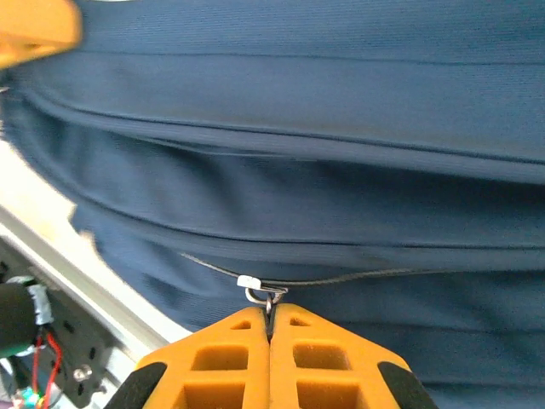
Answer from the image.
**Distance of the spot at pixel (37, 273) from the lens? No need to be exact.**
roughly 32 cm

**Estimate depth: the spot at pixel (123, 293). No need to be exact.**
roughly 27 cm

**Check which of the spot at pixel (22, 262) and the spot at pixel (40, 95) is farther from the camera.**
the spot at pixel (22, 262)

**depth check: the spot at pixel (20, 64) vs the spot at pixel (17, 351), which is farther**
the spot at pixel (17, 351)

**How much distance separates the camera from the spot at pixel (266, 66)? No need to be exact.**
roughly 11 cm

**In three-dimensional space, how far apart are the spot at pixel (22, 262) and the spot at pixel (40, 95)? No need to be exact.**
roughly 27 cm

